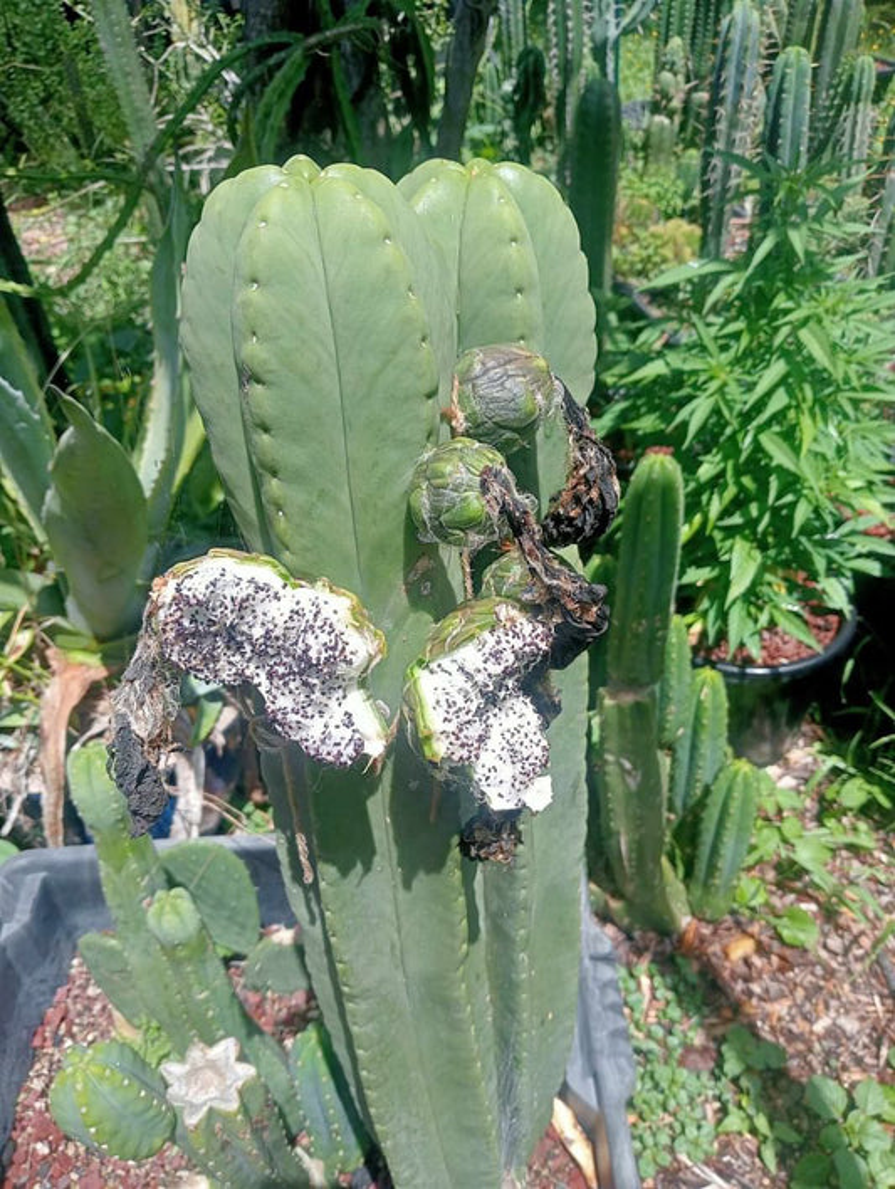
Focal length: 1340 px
front-most of the cactus cluster seen at x=664, y=736, the green cactus stem seen at x=334, y=502: the green cactus stem
foreground pick, the spot at x=373, y=581 vs the spot at x=727, y=403: the spot at x=373, y=581
distance from the cactus cluster seen at x=664, y=736 to the spot at x=890, y=872: 0.34 meters
